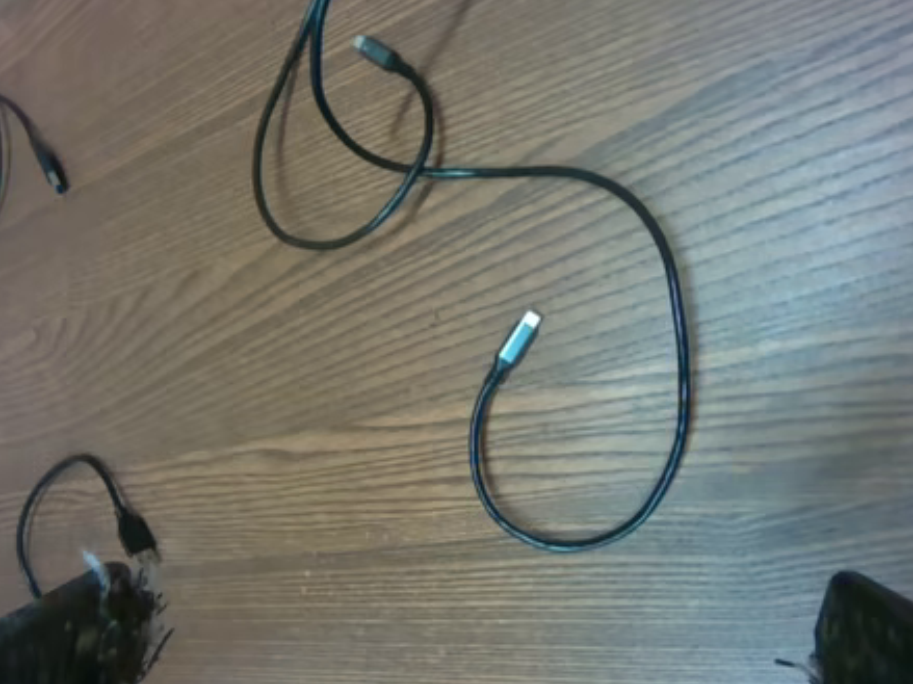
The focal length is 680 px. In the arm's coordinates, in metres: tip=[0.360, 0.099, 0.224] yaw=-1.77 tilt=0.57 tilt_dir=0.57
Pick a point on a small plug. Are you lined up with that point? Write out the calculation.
Small plug: at (371, 48)
Going straight down, the gripper lands at: (707, 420)
Gap right in the picture ~ -0.177 m
Gap up in the picture ~ 0.195 m
Picture right, in the arm's axes = (cos(yaw), sin(yaw)) = (cos(-1.77), sin(-1.77)) = (-0.198, -0.980)
Picture up, in the arm's axes = (-sin(yaw), cos(yaw)) = (0.980, -0.198)
Move = gap right * picture right + gap up * picture up = -0.177 * (-0.198, -0.980) + 0.195 * (0.980, -0.198) = (0.226, 0.135) m
Target = tip + move = (0.360, 0.099) + (0.226, 0.135) = (0.586, 0.234) m
Distance to move = sqrt(0.226**2 + 0.135**2) = 0.263 m
Lined up (within 0.02 m)? 0.263 >= 0.02, so no
